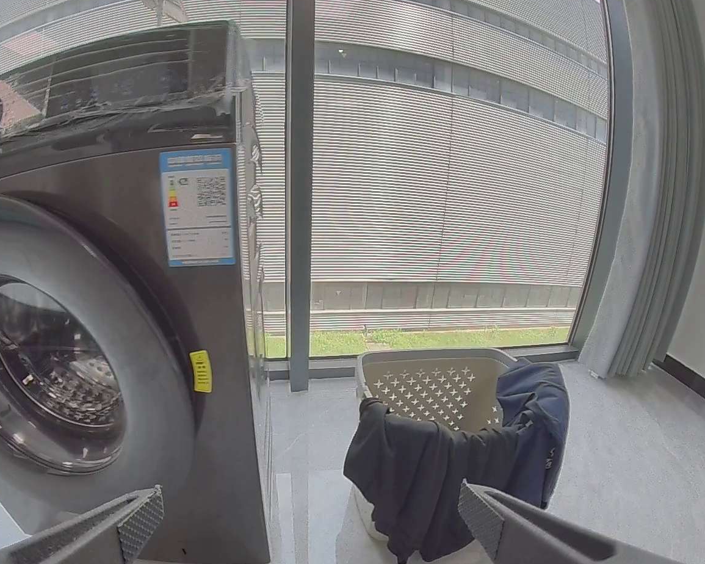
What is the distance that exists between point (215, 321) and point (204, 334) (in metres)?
0.019

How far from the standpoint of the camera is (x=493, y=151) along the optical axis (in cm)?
119.9

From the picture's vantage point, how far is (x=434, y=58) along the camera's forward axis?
104.3 centimetres

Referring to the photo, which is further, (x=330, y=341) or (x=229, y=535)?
(x=330, y=341)

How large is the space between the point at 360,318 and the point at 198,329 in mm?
976

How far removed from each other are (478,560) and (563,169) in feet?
4.942

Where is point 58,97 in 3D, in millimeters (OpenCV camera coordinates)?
(-266, -192, 205)

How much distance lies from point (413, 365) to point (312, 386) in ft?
1.771

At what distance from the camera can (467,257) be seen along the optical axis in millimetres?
1299

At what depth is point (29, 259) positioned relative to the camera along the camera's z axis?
21.4 centimetres

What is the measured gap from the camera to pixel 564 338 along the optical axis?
160.1 cm

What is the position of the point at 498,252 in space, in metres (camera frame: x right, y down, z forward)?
(0.626, -0.136, 1.332)

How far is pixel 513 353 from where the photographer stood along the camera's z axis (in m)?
1.441

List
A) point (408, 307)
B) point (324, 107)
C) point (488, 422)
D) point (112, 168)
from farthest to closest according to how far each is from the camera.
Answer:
point (408, 307), point (324, 107), point (488, 422), point (112, 168)

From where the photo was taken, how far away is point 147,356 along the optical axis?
25.5 centimetres

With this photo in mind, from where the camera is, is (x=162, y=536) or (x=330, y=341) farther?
(x=330, y=341)

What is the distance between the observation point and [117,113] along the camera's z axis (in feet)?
0.737

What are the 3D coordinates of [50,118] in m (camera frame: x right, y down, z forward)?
(-0.273, -0.171, 0.205)

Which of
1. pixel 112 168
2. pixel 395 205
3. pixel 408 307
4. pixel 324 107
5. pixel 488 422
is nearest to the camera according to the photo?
pixel 112 168

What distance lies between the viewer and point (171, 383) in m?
0.263

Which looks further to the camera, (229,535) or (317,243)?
(317,243)

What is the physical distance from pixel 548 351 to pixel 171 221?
174.0cm

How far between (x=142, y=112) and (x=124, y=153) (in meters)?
0.041
